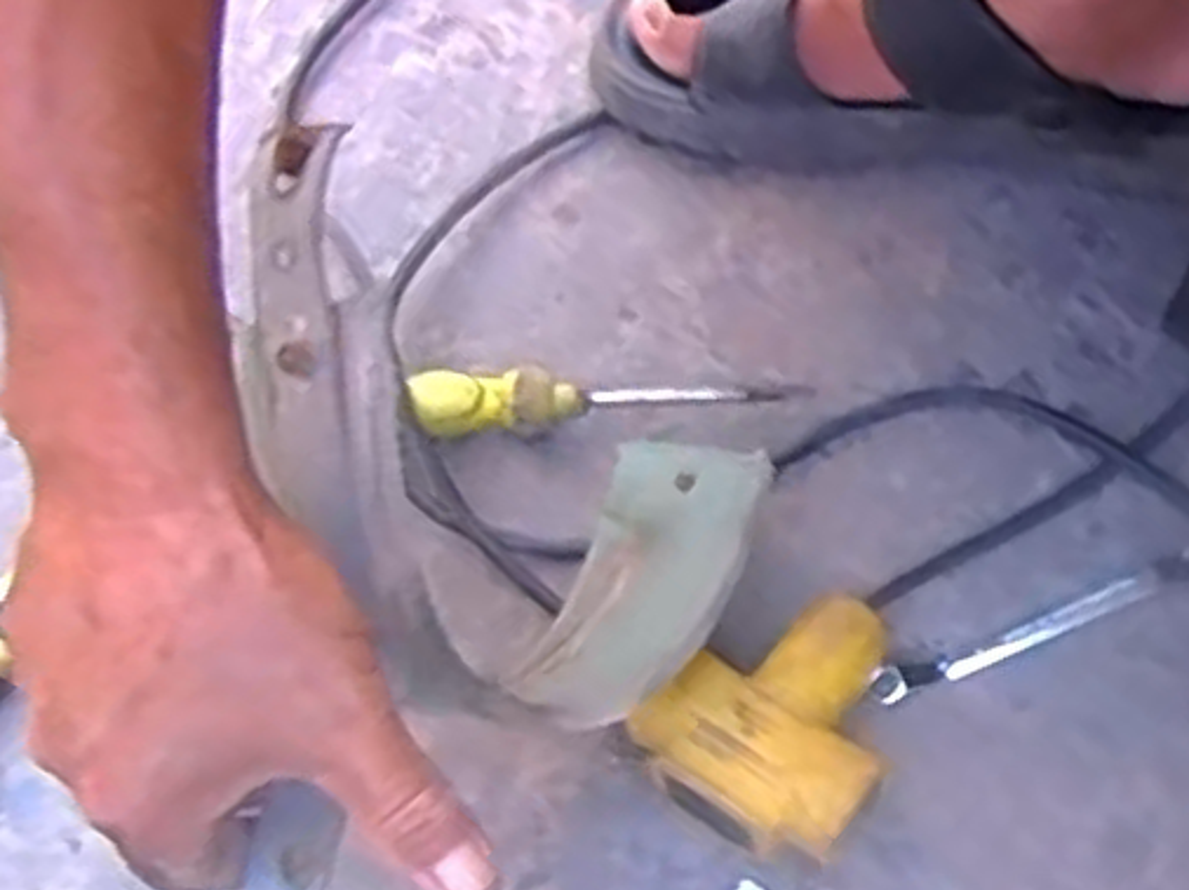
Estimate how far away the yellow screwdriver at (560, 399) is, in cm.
55.6
